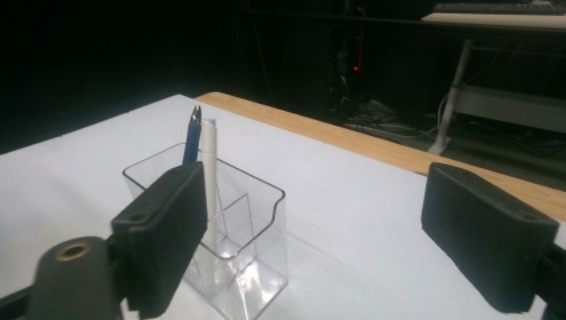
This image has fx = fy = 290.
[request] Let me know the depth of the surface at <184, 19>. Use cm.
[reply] 114.3 centimetres
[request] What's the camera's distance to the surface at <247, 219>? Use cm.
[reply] 24.5 centimetres
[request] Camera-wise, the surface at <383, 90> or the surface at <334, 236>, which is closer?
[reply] the surface at <334, 236>
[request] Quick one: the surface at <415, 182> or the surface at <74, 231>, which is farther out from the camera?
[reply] the surface at <415, 182>
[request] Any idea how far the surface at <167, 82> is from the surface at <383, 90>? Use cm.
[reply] 149.9 centimetres
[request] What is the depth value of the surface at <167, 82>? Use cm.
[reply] 112.6 centimetres
